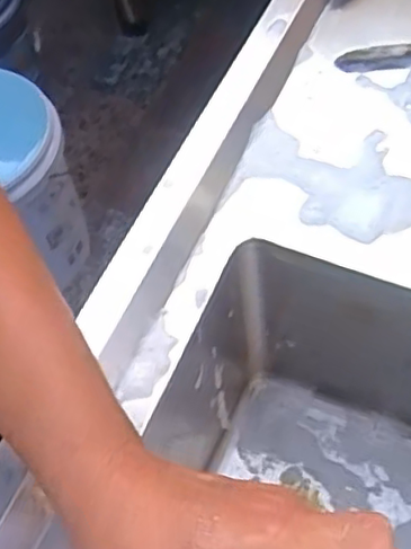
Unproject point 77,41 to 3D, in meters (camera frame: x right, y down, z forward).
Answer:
(-0.342, -0.621, 1.861)

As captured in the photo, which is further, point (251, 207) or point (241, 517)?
point (251, 207)

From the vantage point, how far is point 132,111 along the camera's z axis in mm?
1657

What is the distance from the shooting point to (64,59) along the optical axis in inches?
73.57

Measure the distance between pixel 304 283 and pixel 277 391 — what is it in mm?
233

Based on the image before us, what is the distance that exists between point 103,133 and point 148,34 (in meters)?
0.309

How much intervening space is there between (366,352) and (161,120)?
111.9cm

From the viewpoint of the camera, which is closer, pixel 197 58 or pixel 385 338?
pixel 385 338

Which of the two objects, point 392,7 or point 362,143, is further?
point 392,7

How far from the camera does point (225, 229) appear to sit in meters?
0.559

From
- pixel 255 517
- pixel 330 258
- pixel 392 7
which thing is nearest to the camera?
pixel 255 517

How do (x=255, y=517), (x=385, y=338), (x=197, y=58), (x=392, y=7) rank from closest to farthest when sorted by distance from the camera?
(x=255, y=517) → (x=385, y=338) → (x=392, y=7) → (x=197, y=58)

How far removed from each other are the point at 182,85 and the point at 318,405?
111.2 centimetres

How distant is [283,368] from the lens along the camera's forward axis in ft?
2.509

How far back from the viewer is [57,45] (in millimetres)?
1878

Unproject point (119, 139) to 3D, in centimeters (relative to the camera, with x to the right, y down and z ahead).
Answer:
(-20.1, -31.9, 166.1)

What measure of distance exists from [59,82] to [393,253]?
1332 millimetres

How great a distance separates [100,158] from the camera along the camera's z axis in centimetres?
165.2

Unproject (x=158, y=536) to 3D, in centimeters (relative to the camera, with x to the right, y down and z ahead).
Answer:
(-1.9, 10.7, 30.8)

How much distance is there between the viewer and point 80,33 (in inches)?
72.87

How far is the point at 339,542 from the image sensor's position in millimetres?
308

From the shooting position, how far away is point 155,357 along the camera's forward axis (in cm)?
51.2

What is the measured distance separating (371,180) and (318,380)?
26.1cm
